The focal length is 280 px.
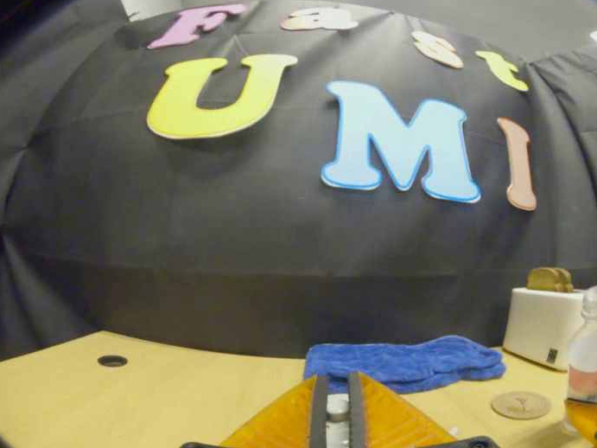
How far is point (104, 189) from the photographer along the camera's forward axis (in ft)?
1.686

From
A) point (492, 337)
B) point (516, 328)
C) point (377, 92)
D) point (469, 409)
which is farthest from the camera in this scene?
point (377, 92)

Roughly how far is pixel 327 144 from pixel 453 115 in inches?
14.45

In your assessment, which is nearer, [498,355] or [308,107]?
[498,355]

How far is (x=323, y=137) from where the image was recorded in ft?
1.907

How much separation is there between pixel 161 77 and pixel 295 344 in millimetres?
834

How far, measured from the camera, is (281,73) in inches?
24.45

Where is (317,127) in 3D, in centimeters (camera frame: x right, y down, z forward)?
(3.7, -24.7, 58.8)

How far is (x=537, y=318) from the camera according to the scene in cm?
36.6

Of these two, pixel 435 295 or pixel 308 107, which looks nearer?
pixel 435 295

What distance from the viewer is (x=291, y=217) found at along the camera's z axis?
538 millimetres

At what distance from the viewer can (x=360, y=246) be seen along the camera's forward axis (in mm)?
528

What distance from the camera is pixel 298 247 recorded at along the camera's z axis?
0.526m

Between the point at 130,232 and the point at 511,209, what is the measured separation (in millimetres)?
892

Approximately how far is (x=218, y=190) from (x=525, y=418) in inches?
26.52

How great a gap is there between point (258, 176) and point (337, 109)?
264 millimetres

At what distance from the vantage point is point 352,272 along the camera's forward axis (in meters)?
0.518

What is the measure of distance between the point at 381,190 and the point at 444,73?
53.4cm

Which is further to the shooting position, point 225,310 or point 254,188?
point 254,188

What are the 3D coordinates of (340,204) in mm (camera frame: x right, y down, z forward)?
(84, -45, 547)

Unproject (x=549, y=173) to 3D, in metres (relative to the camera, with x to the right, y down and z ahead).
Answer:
(0.748, -0.214, 0.574)

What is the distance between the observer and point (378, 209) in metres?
0.545

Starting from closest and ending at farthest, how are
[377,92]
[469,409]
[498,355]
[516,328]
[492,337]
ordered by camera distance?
[469,409]
[498,355]
[516,328]
[492,337]
[377,92]
